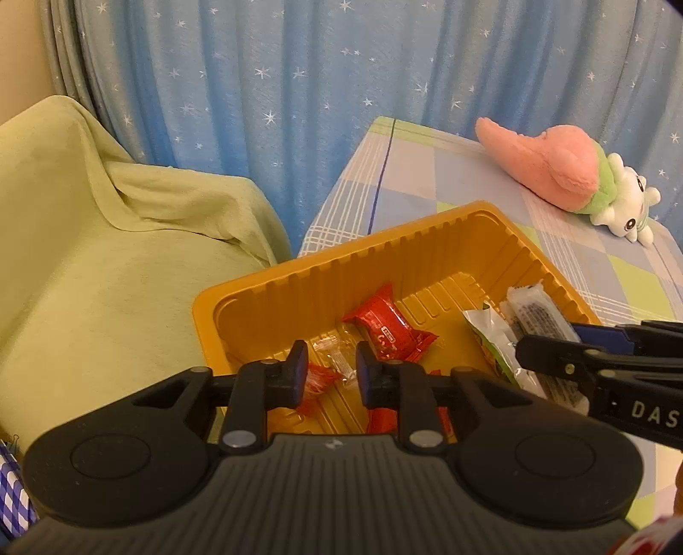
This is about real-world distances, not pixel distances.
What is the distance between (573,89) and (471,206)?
472mm

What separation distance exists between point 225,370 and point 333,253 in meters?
0.11

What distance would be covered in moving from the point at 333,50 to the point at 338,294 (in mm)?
556

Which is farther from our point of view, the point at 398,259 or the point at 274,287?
the point at 398,259

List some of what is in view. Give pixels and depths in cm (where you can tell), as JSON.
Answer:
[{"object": "orange tray", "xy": [341, 252], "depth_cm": 22.0}, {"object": "large red candy", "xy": [386, 328], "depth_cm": 22.2}, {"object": "green-white wrapper", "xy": [490, 337], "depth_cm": 22.7}, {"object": "clear wrapper", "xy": [337, 363]}, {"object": "small red candy", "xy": [318, 379], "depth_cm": 20.8}]

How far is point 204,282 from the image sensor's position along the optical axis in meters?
0.70

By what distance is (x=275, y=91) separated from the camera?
61.8 centimetres

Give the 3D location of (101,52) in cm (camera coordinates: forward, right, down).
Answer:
(54.1, -64.5, -60.7)

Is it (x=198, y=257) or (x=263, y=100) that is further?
(x=198, y=257)

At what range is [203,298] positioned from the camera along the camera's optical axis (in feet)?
0.61

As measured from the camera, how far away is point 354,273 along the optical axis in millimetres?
231

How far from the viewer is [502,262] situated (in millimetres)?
266

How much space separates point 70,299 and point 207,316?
761 millimetres

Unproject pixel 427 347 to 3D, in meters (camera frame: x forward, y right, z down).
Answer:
(0.226, 0.070, 0.057)

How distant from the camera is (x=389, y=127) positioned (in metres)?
0.53

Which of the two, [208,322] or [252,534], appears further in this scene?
[208,322]

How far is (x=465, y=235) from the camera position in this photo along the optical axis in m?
0.27

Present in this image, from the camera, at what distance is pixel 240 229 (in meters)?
0.71
